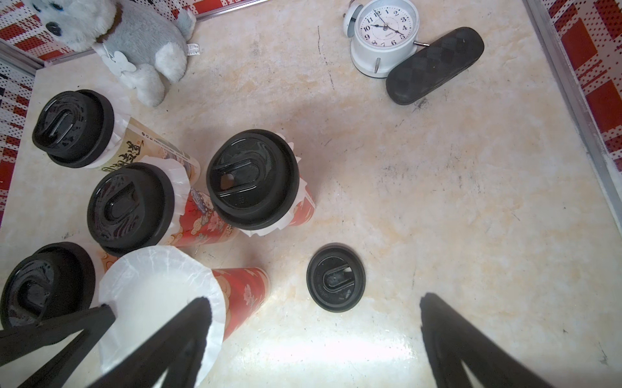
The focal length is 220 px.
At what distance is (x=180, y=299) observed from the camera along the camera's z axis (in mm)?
190

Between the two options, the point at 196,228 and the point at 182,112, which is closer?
the point at 196,228

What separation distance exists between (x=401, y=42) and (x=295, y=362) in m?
0.491

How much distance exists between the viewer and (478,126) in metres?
0.350

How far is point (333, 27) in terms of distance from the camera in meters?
0.443

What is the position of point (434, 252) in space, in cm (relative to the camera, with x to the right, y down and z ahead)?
(17.9, 8.6, 32.1)

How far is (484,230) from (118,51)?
0.665 m

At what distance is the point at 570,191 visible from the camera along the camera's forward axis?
30.8 cm

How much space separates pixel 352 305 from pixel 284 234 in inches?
5.75

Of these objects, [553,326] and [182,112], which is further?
[182,112]

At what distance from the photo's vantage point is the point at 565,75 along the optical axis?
357 mm

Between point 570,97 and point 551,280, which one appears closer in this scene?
point 551,280

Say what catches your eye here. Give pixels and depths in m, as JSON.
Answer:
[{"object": "black case", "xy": [434, 65], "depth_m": 0.349}, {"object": "red milk tea cup", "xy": [246, 289], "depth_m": 0.266}, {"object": "white alarm clock", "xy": [384, 30], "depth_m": 0.365}]

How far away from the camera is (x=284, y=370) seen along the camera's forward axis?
1.054 feet

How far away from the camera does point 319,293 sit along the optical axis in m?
0.322

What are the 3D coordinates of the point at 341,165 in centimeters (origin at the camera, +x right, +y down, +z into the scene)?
(4.9, -4.0, 37.5)

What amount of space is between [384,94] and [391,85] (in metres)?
0.029

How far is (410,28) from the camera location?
35.7cm
